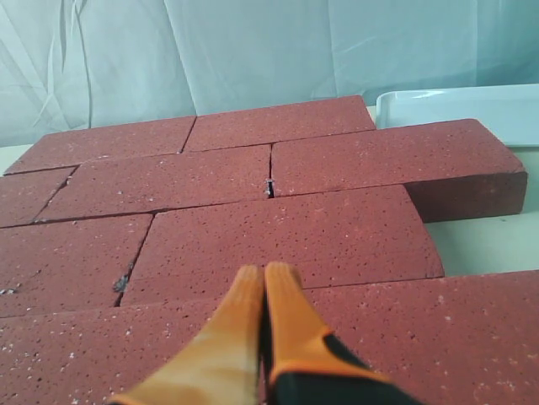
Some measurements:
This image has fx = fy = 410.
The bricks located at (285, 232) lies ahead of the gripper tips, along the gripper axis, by 216mm.
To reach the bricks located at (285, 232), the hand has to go right.
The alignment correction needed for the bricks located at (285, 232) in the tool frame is 18mm to the right and 89mm down.
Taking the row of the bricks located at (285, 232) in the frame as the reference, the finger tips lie below it.
